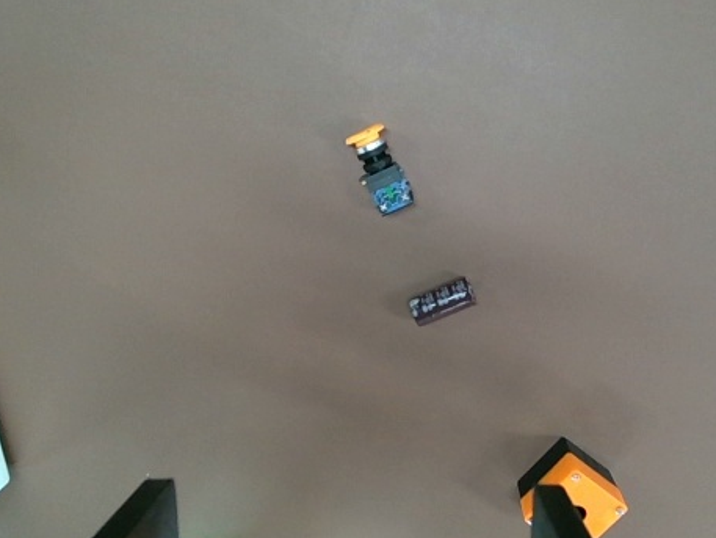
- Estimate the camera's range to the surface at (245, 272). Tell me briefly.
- The surface at (245, 272) has a depth from the camera of 625 millimeters.
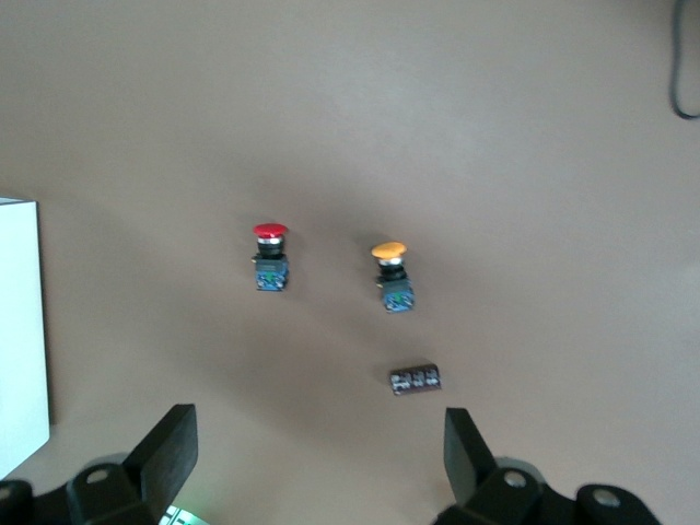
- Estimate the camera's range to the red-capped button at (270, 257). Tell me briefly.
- The red-capped button at (270, 257) has a depth from the camera of 504 millimeters.
